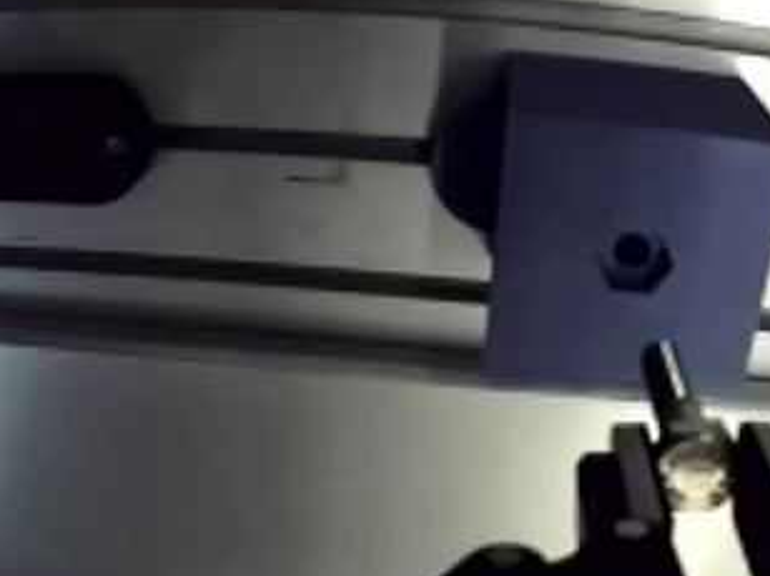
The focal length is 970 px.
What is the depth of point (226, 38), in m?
0.288
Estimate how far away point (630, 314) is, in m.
0.260
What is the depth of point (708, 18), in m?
0.283
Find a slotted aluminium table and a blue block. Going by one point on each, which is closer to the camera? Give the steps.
Slotted aluminium table: pixel (219, 514), depth ≈ 38.0 cm
Blue block: pixel (625, 226), depth ≈ 24.8 cm
Depths: 24.8 < 38.0
Closer to the camera: blue block
